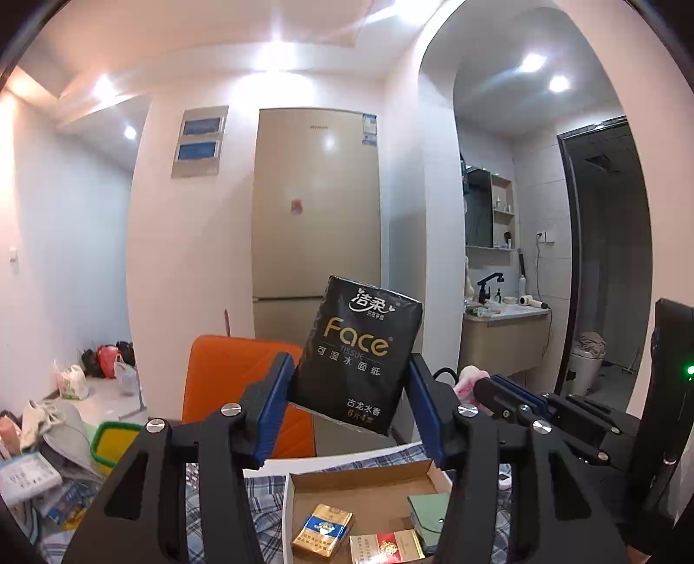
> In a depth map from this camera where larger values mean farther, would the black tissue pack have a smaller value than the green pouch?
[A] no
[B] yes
[B] yes
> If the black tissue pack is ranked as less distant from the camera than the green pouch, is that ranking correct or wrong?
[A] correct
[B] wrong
[A] correct
